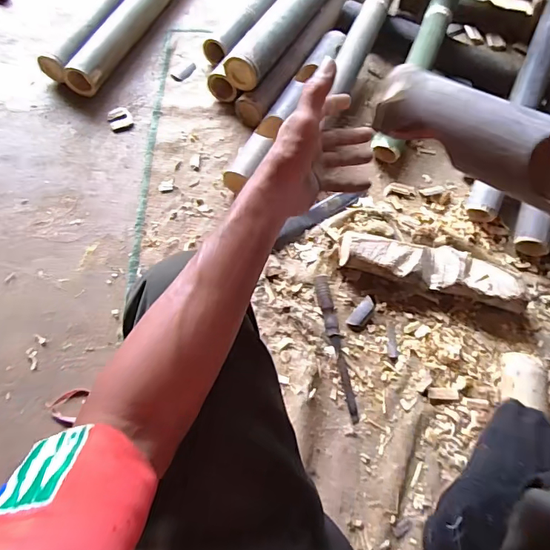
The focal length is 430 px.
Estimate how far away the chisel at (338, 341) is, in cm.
74.0
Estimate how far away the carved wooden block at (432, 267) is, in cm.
79.6
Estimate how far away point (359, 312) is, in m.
0.767
